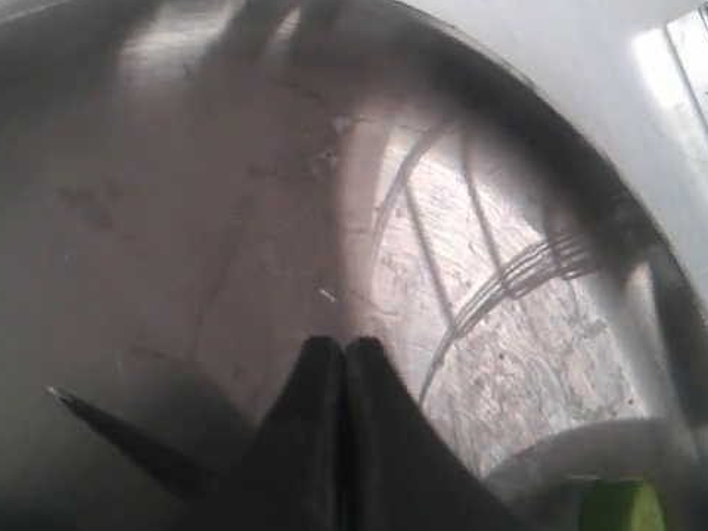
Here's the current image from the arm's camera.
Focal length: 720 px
The depth offset of point x=424, y=326 relative to point x=191, y=192 is 30 mm.
When point x=369, y=325 and point x=677, y=472 are compared by distance to the camera, the closer is point x=369, y=325.
Measured point to point, point x=18, y=295 and point x=191, y=192 are 36 mm apart.
The camera is separated from point x=18, y=295 by 114 mm.
The actual distance between point x=170, y=252 and point x=424, y=326 is close to 63 mm.
